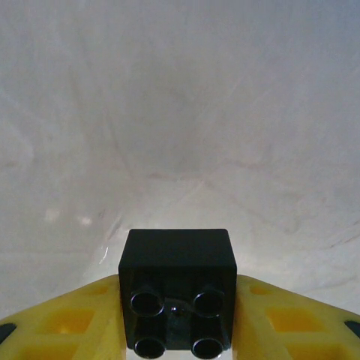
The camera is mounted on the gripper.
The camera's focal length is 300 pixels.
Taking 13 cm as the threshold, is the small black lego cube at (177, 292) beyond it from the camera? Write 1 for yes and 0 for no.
0
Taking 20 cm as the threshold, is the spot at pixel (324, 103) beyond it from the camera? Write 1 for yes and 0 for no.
0
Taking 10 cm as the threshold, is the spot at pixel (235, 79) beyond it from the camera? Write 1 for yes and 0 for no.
1
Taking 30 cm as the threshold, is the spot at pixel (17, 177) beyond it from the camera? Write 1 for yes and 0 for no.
0
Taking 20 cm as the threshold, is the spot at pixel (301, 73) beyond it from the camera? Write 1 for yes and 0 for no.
0
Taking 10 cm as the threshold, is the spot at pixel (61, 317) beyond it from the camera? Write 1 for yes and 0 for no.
0
